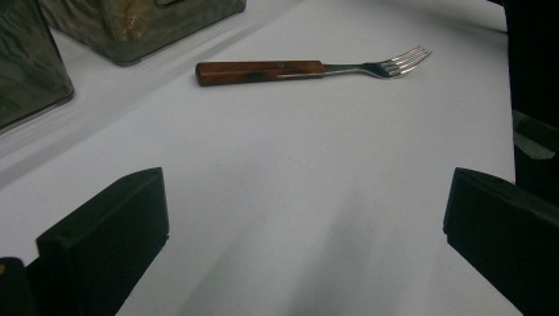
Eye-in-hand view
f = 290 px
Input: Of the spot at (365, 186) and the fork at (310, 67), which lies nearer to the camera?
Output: the spot at (365, 186)
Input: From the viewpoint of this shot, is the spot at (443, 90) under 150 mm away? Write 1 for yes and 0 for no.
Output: 0
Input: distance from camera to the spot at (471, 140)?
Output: 213 mm
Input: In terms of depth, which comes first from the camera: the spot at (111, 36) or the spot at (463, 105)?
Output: the spot at (111, 36)
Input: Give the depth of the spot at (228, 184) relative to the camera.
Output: 152 mm
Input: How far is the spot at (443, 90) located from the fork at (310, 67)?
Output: 126 mm
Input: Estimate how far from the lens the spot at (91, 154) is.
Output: 149 mm
